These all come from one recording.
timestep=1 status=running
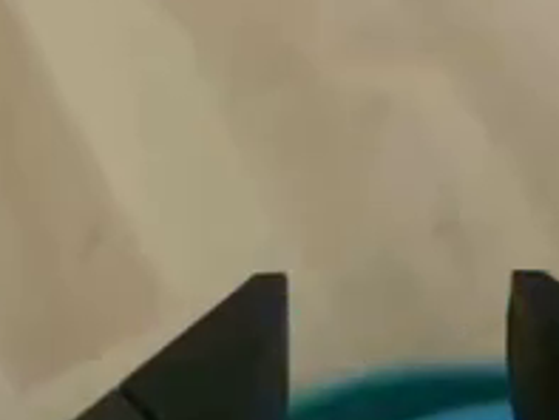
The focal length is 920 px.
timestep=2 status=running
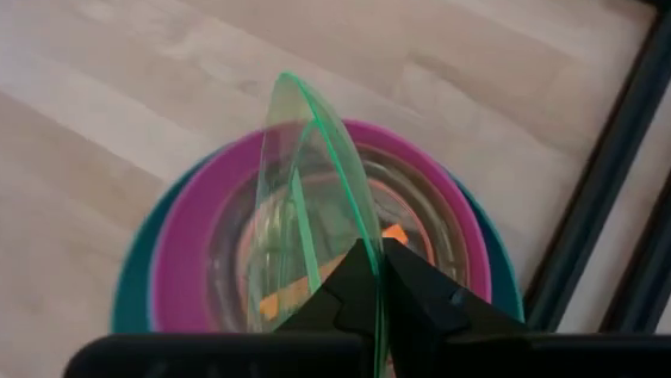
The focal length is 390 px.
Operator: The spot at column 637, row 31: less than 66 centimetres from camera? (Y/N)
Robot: Y
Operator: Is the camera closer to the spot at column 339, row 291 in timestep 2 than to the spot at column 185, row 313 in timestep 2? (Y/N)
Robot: Y
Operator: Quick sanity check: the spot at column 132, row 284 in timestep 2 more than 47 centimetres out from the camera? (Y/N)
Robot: N
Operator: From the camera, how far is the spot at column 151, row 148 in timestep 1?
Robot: Seen from the camera, the spot at column 151, row 148 in timestep 1 lies at a depth of 28.8 centimetres.
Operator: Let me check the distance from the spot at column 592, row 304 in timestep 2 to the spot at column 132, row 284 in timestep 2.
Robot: Going straight from the spot at column 592, row 304 in timestep 2 to the spot at column 132, row 284 in timestep 2 covers 30.6 centimetres.
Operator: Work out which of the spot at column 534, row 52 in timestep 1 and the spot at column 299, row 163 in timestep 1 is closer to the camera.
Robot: Comparing the spot at column 534, row 52 in timestep 1 and the spot at column 299, row 163 in timestep 1, the smaller distance from the camera belongs to the spot at column 299, row 163 in timestep 1.
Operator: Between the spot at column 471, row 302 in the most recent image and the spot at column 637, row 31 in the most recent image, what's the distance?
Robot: The estimated distance from the spot at column 637, row 31 in the most recent image to the spot at column 471, row 302 in the most recent image is 34.1 centimetres.
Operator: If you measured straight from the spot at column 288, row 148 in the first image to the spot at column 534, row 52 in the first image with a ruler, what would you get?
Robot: Straight-line distance, the spot at column 288, row 148 in the first image to the spot at column 534, row 52 in the first image: 12.6 centimetres.
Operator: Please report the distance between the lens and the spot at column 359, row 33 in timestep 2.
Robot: In camera coordinates, the spot at column 359, row 33 in timestep 2 has a depth of 31.8 centimetres.
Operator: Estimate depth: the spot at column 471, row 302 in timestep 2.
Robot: The spot at column 471, row 302 in timestep 2 sits 6.8 centimetres from the camera.
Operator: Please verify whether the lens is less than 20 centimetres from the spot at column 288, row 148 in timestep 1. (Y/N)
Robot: N
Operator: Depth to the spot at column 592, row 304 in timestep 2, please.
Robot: Along the camera's viewing axis, the spot at column 592, row 304 in timestep 2 is 26.5 centimetres out.
